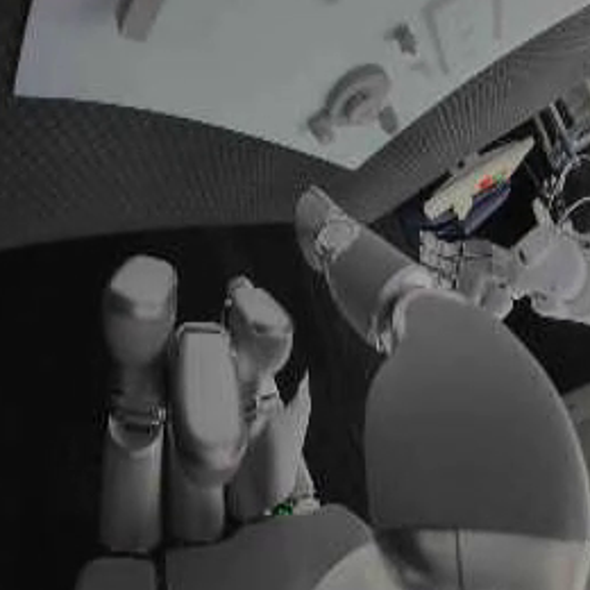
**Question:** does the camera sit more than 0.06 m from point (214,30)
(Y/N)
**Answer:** Y.

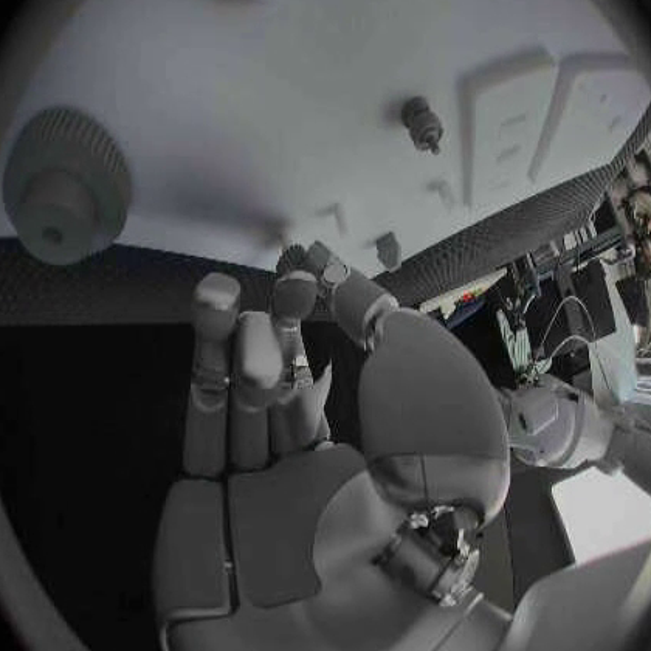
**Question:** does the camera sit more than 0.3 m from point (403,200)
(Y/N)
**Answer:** N.

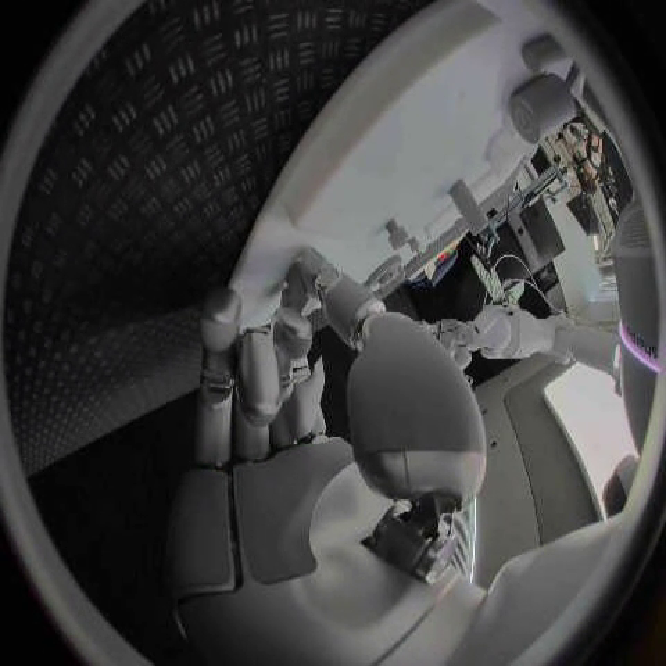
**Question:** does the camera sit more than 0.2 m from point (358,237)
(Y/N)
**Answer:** N.

